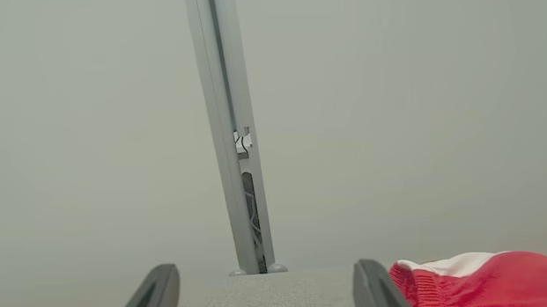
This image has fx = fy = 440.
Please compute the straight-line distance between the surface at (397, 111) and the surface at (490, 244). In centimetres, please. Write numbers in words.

twenty-eight centimetres

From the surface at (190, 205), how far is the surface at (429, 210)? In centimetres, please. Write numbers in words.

forty-one centimetres

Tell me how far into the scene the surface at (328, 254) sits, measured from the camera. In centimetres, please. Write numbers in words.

seventy-eight centimetres

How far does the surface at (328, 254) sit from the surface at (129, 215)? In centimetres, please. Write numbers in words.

thirty-six centimetres

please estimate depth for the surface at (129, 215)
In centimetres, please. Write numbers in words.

seventy-seven centimetres

